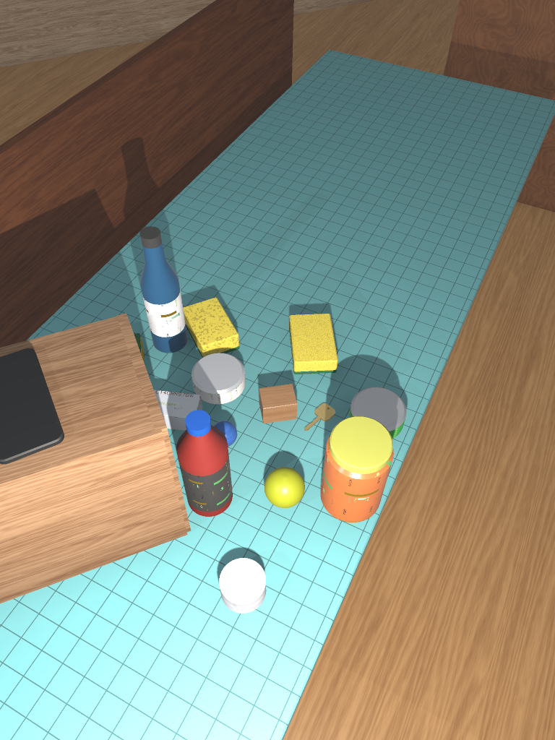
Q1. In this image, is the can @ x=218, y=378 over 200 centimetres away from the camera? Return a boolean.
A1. False

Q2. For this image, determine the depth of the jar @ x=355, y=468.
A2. 74.1 centimetres.

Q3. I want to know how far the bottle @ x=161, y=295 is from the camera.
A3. 94.3 centimetres.

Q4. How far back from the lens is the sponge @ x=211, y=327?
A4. 103.5 centimetres.

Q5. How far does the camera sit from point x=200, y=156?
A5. 160.5 centimetres.

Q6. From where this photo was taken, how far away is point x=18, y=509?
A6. 64.4 centimetres.

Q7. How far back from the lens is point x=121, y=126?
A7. 127.6 centimetres.

